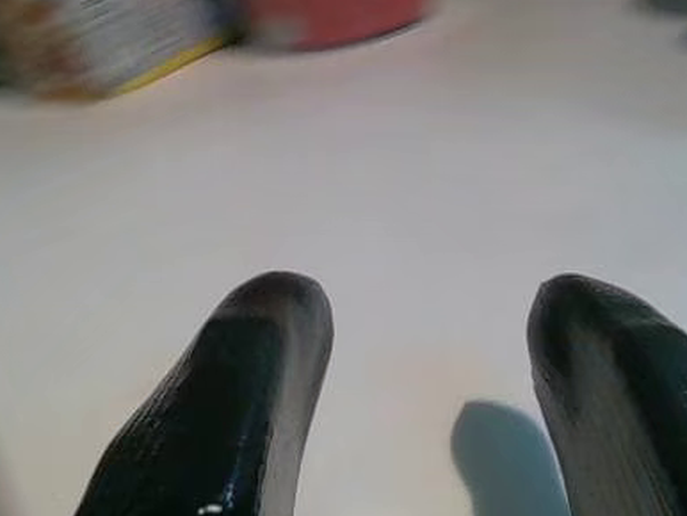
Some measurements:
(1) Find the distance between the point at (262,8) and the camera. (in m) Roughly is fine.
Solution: 0.39 metres
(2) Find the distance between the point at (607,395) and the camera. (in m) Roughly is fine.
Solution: 0.08 metres
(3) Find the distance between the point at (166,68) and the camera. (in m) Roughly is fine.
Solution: 0.41 metres
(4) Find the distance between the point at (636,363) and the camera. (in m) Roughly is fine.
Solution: 0.07 metres
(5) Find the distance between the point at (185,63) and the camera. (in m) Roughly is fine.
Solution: 0.42 metres
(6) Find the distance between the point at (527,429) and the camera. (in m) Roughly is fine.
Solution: 0.13 metres
